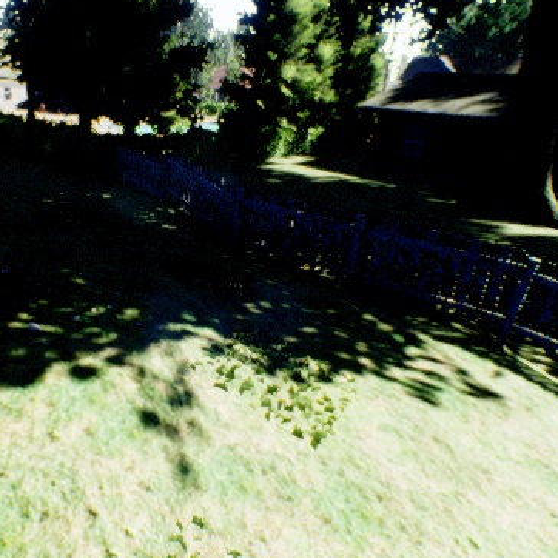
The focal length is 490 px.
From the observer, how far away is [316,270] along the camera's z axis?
30.9 ft

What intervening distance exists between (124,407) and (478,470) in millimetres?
3219

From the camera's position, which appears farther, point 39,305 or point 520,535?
point 39,305

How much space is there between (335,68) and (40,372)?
36979 mm

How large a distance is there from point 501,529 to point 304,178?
73.6ft

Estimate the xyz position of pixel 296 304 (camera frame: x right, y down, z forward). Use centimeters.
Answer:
(20, 35, 752)

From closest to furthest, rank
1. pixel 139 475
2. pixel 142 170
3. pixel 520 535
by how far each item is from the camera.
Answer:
pixel 139 475, pixel 520 535, pixel 142 170

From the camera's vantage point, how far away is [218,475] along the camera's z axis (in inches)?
146

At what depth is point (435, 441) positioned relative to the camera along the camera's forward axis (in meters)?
5.06

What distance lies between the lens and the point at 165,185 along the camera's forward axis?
13.9 m

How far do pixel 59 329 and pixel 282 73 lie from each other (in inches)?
1197

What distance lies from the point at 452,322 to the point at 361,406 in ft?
12.2

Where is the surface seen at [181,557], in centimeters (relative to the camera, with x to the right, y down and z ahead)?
(-61, 167, 302)

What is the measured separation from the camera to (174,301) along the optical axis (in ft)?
20.5

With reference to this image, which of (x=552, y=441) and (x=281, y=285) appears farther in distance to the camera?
(x=281, y=285)

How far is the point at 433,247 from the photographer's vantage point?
8.07m

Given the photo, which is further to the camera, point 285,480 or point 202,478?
point 285,480

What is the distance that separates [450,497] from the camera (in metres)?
4.31

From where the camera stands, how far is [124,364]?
14.8 feet

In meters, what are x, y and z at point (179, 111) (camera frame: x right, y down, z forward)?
(-6.44, -10.74, 30.29)

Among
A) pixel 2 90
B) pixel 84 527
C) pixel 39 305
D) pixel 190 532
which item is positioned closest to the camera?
pixel 84 527

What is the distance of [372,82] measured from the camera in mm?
43548

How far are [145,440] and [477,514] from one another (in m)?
2.63
